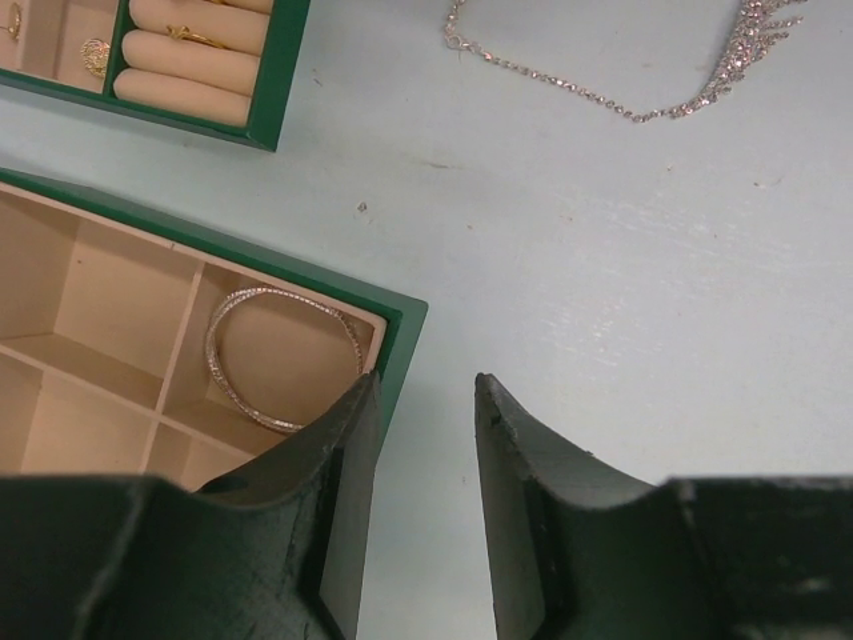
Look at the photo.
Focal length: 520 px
Measured from the gripper fingertips, where does the tiny pale earring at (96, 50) sit? Use cm and the camera axes x forward, y right, z up, and give x, y, z. 7.8, -14.6, 13.9
